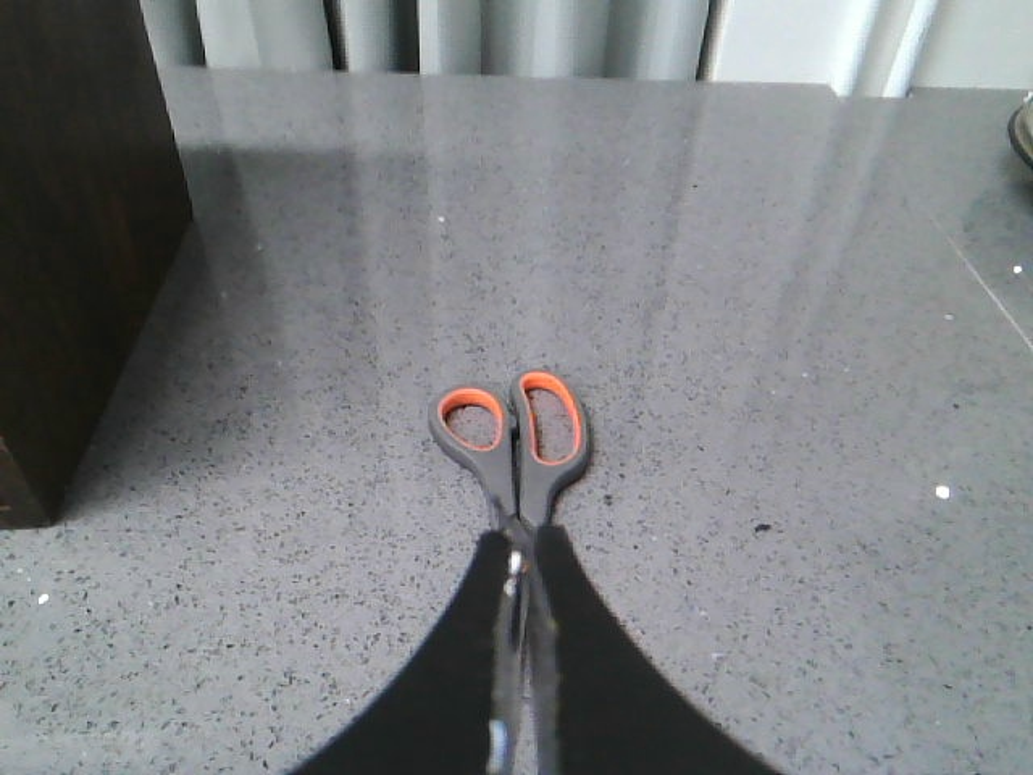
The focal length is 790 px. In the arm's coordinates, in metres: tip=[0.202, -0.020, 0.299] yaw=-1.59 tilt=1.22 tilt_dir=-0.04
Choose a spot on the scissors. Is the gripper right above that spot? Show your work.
Scissors: at (525, 604)
Where the gripper would land: below the image
Gap right in the image ≈ -0.001 m
Gap up in the image ≈ -0.014 m (measured parallel to the ground, though from here the point appears above the landing spot)
Image right, in the arm's axes = (cos(yaw), sin(yaw)) = (cos(-1.59), sin(-1.59)) = (-0.019, -1.000)
Image up, in the arm's axes = (-sin(yaw), cos(yaw)) = (1.000, -0.019)
Move = gap right * image right + gap up * image up = -0.001 * (-0.019, -1.000) + (-0.014) * (1.000, -0.019) = (-0.014, 0.001) m
Goal = tip + move = (0.202, -0.020) + (-0.014, 0.001) = (0.188, -0.019) m
Length of the move = sqrt((-0.014)^2 + 0.001^2) = 0.014 m
Lined up (within 0.02 m)? 0.014 < 0.02, so yes
